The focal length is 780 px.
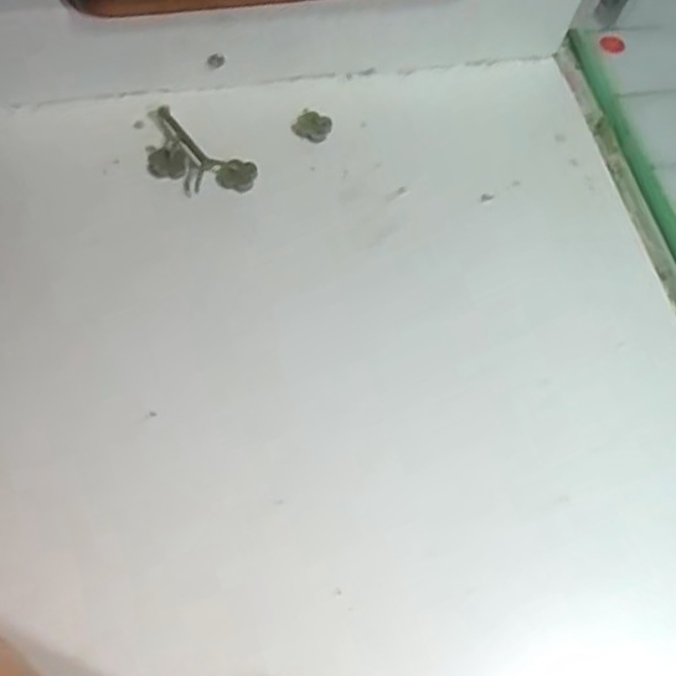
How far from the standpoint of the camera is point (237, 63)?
0.31m

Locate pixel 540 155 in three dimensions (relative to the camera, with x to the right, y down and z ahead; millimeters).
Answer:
(81, -74, 320)

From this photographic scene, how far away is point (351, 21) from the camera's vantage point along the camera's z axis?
0.995ft

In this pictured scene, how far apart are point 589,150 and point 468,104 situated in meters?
0.05

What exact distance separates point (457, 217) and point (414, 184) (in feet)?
0.07

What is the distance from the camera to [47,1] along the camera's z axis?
10.49 inches

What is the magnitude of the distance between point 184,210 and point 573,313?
0.486 feet

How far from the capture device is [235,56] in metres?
0.30

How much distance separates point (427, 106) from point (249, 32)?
8.0 cm

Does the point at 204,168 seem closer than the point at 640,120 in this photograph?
Yes

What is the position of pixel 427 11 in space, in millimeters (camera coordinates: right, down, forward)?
(36, -130, 310)

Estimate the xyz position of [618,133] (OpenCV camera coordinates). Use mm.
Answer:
(114, -84, 325)

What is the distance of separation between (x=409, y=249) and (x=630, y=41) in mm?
147

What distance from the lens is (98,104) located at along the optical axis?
1.003 ft

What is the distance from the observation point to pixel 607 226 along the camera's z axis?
0.31 meters

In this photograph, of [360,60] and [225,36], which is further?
[360,60]

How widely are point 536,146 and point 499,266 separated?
6.0 cm

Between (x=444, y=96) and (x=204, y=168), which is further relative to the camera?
(x=444, y=96)

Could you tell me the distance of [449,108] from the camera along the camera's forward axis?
32.6 centimetres

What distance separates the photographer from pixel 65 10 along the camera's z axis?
0.27 metres

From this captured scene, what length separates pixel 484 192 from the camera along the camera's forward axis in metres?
0.31
